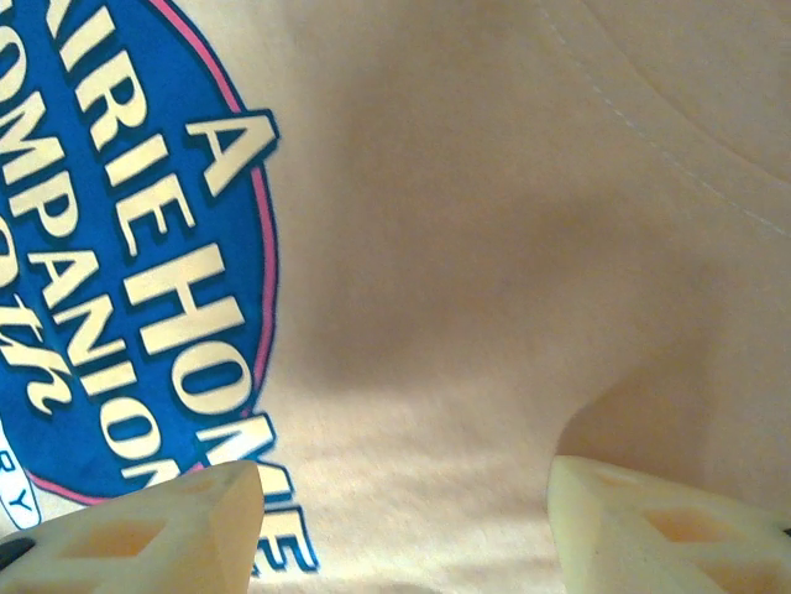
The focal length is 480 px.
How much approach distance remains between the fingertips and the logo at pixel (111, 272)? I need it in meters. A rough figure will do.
Something like 0.05 meters.
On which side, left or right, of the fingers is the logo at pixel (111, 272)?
For the logo at pixel (111, 272), it's left.
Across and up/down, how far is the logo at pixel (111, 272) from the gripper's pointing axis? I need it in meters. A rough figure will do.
Move 0.08 meters to the left and 0.02 meters up.
